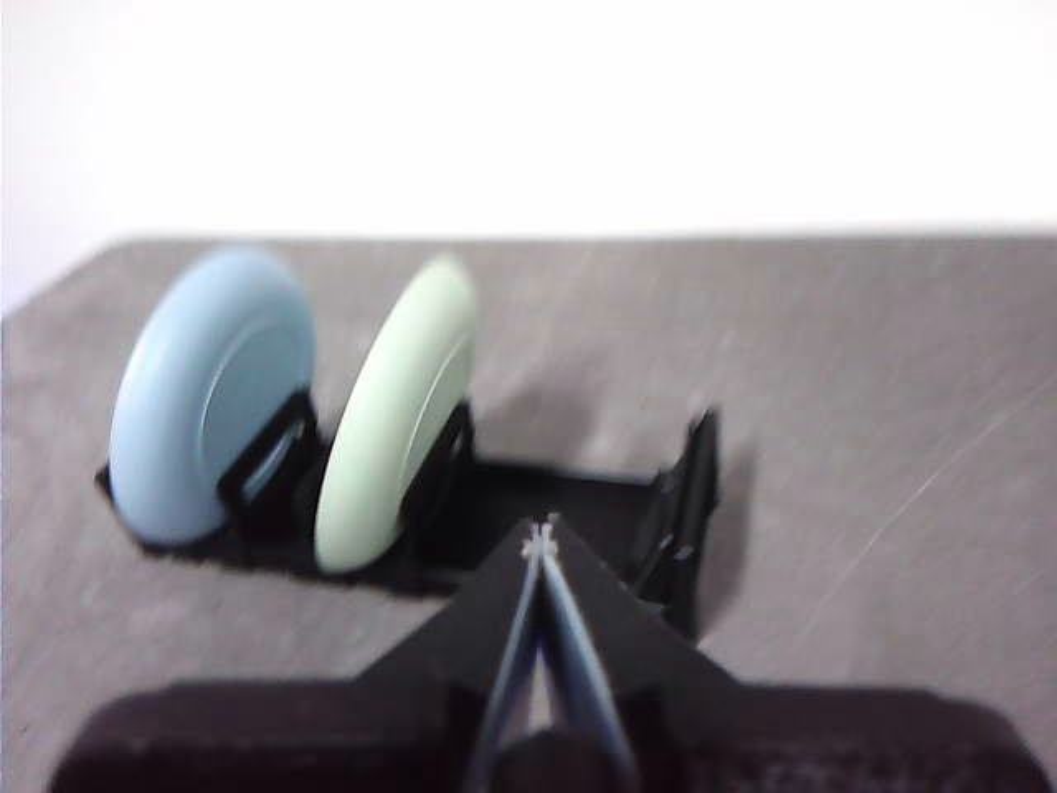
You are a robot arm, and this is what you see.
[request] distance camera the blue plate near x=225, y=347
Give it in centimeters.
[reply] Estimated at 44.9 centimeters.
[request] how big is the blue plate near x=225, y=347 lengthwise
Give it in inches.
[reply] I'd say 7.4 inches.
